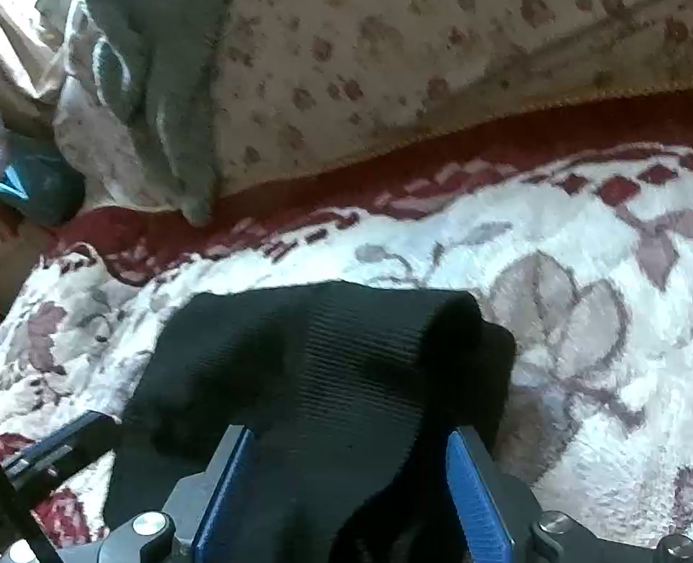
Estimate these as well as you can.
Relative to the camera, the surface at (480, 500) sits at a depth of 8.2 cm.
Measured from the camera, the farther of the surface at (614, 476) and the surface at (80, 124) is the surface at (80, 124).
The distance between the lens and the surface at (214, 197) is 58.6 cm.
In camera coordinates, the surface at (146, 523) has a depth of 7.1 cm.
